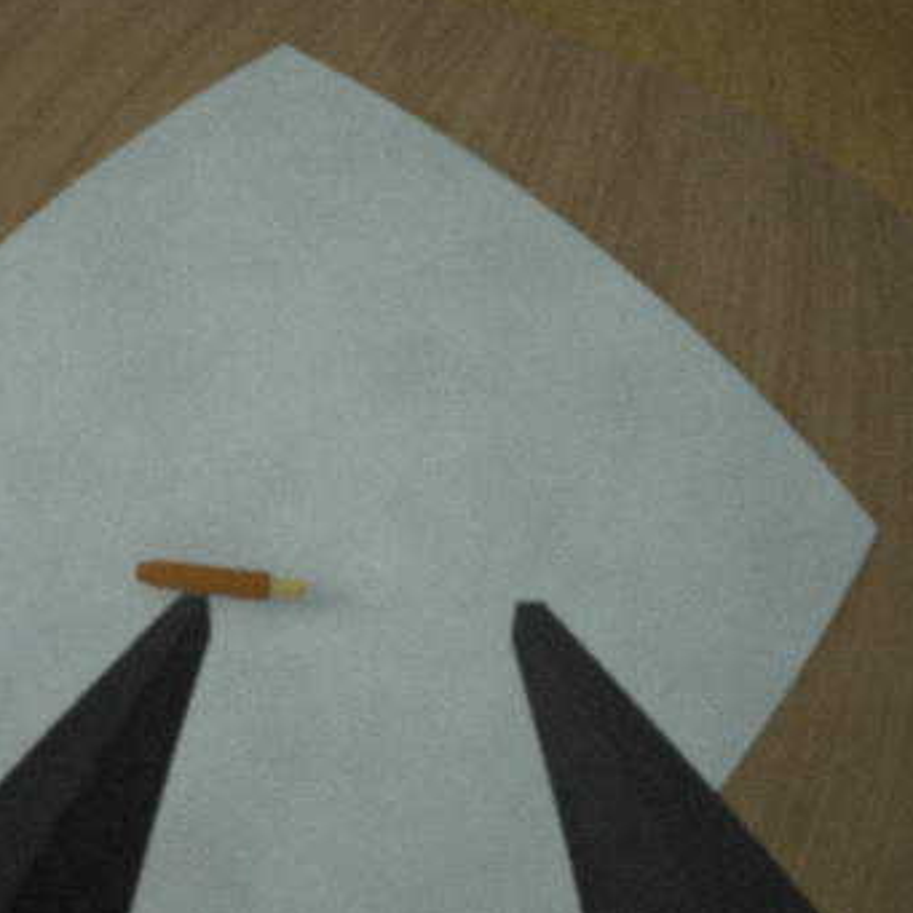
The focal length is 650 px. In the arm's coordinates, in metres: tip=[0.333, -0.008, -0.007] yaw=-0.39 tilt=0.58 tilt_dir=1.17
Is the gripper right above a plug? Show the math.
Plug: at (218, 579)
Going straight down, the gripper lands at: (359, 633)
Gap right in the image ≈ -0.042 m
Gap up in the image ≈ 0.014 m
Image right, in the arm's axes = (cos(yaw), sin(yaw)) = (cos(-0.39), sin(-0.39)) = (0.925, -0.380)
Image up, in the arm's axes = (-sin(yaw), cos(yaw)) = (0.380, 0.925)
Move = gap right × image right + gap up × image up = -0.042 × (0.925, -0.380) + 0.014 × (0.380, 0.925) = (-0.034, 0.029) m
Target = tip + move = (0.333, -0.008) + (-0.034, 0.029) = (0.299, 0.021) m
Distance to move = √((-0.034)² + 0.029²) = 0.045 m
Lined up (within 0.02 m)? 0.045 ≥ 0.02, so no
